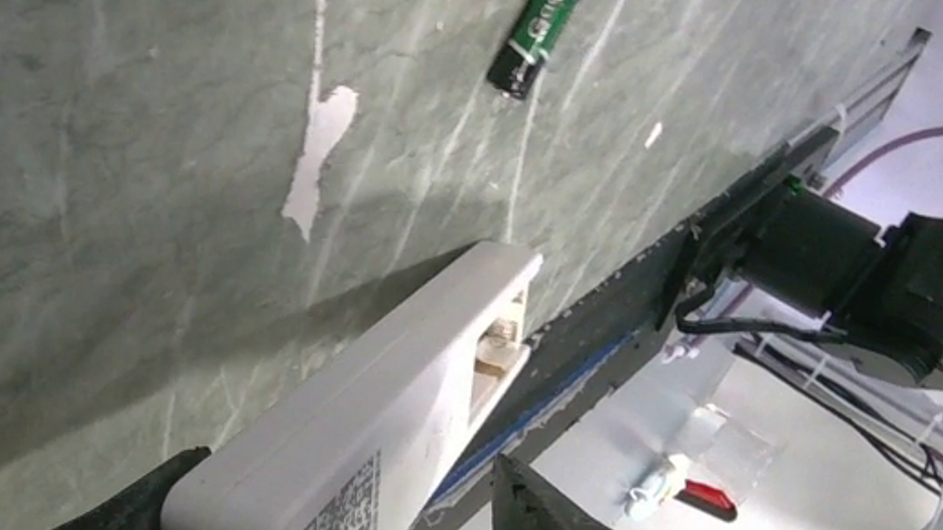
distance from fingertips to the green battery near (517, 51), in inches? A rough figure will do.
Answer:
4
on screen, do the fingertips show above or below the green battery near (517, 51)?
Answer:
below
